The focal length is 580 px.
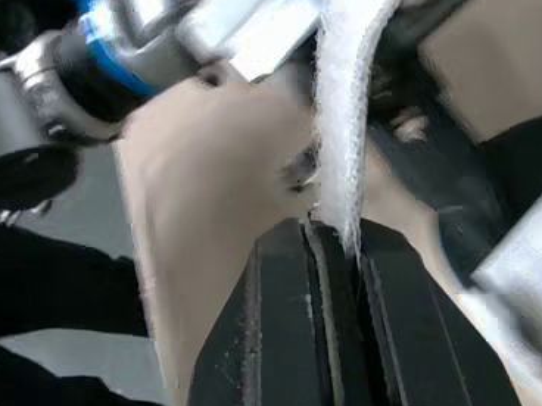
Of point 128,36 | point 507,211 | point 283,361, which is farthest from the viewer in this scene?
point 128,36

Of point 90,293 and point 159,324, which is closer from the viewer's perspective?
point 159,324

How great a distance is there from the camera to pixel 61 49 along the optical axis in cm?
29.4

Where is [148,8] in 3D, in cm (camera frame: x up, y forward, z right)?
(9.0, 26.2, -5.7)

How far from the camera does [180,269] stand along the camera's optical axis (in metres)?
0.347

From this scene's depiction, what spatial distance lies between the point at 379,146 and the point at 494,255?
5.7cm

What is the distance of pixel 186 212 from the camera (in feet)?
1.207

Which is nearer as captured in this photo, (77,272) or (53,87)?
(53,87)

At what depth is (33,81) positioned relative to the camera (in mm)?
297

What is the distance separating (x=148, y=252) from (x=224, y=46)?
0.213 metres

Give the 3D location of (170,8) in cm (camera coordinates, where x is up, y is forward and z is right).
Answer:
(8.8, 25.4, -4.5)

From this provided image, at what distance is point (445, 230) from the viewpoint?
0.198 meters

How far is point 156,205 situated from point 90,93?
0.111 meters

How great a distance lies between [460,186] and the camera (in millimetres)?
194

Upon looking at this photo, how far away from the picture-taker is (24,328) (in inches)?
34.07

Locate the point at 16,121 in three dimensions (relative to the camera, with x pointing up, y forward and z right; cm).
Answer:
(4.4, 30.6, -13.7)

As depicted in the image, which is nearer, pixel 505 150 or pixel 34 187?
pixel 505 150

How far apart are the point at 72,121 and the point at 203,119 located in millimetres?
118

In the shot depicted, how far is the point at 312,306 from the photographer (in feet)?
0.218

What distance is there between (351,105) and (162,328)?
27.0 cm

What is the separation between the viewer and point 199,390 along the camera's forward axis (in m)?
0.062

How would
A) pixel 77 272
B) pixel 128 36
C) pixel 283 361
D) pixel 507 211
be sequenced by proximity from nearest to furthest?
pixel 283 361 → pixel 507 211 → pixel 128 36 → pixel 77 272

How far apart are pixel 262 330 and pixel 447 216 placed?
14.8 centimetres
